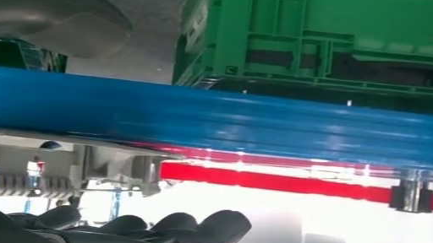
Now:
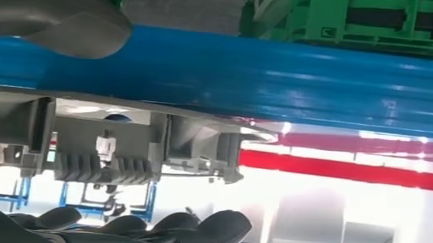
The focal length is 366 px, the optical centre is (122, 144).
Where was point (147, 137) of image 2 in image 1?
[69, 161]
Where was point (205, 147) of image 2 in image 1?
[120, 167]
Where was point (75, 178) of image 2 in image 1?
[10, 194]
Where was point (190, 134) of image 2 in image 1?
[106, 158]
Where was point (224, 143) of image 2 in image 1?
[138, 163]
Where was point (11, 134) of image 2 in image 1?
out of view
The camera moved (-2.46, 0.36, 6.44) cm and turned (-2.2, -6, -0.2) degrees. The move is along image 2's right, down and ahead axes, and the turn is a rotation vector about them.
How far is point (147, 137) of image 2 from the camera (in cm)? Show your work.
In image 1: (69, 161)
Lens distortion: small
Without the rotation = (69, 161) rotated by (2.2, 6, 0.2) degrees = (108, 147)
Shift in x = 108 − 147 = -39 px
Pixels from centre = 108 − 122 = -14 px
Depth = (focal length × move right − pixels from centre × move ahead) ÷ shift = (366 × (-2.46) − (-14) × 6.44) ÷ (-39) = (-900.36 − (-90.16)) ÷ (-39) = -810.2 ÷ (-39) = 20.8 cm
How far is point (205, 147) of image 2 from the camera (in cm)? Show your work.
In image 1: (120, 167)
Lens distortion: small
Without the rotation = (120, 167) rotated by (2.2, 6, 0.2) degrees = (158, 153)
Shift in x = 158 − 205 = -47 px
Pixels from centre = 158 − 122 = 36 px
Depth = (focal length × move right − pixels from centre × move ahead) ÷ shift = (366 × (-2.46) − 36 × 6.44) ÷ (-47) = (-900.36 − 231.84) ÷ (-47) = -1132.2 ÷ (-47) = 24.1 cm
